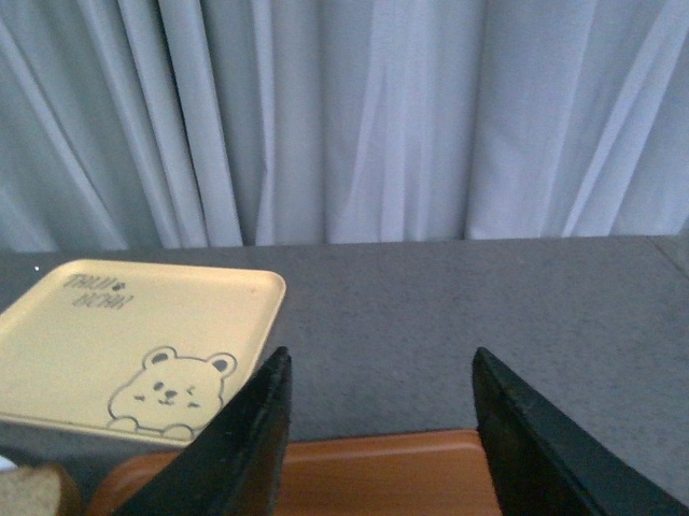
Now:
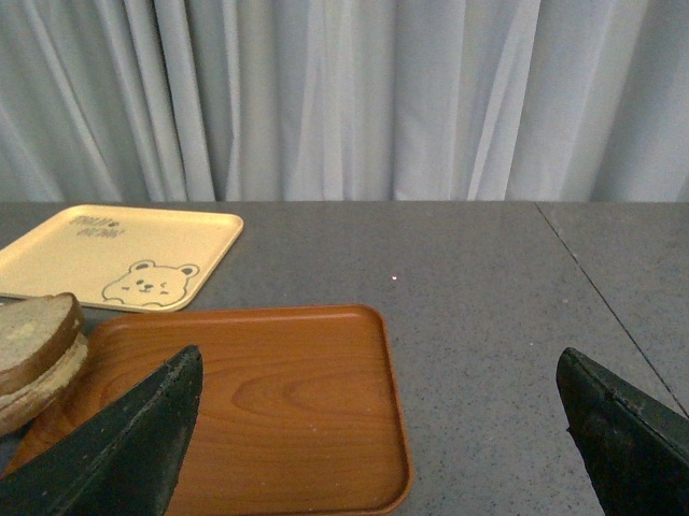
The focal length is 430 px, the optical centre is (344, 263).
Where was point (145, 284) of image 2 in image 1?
[166, 390]
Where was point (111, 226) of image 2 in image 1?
[116, 289]
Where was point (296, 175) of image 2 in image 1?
[346, 214]
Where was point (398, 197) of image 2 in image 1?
[474, 235]
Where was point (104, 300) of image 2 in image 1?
[113, 421]
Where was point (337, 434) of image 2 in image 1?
out of view
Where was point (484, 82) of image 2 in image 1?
[607, 91]
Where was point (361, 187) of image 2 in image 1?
[425, 223]
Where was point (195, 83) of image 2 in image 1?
[216, 104]
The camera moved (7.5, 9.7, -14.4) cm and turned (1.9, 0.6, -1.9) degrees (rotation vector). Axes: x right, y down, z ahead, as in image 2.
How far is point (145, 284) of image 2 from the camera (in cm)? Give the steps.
In image 1: (166, 390)
Lens distortion: small
Without the rotation = (166, 390) rotated by (-1.9, -0.6, 1.9) degrees = (154, 400)
Parallax in y = 400 − 284 = 116 px
Pixels from centre = 400 − 263 = 137 px
Depth = (focal length × move down − pixels from centre × move ahead) / parallax = (430 × 9.7 − 137 × (-14.4)) / 116 = (4171 − (-1972.8)) / 116 = 6143.8 / 116 = 53.0 cm
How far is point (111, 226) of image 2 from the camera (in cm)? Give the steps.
In image 1: (116, 289)
Lens distortion: small
Without the rotation = (116, 289) rotated by (-1.9, -0.6, 1.9) degrees = (109, 296)
Parallax in y = 296 − 226 = 70 px
Pixels from centre = 296 − 263 = 33 px
Depth = (focal length × move down − pixels from centre × move ahead) / parallax = (430 × 9.7 − 33 × (-14.4)) / 70 = (4171 − (-475.2)) / 70 = 4646.2 / 70 = 66.4 cm
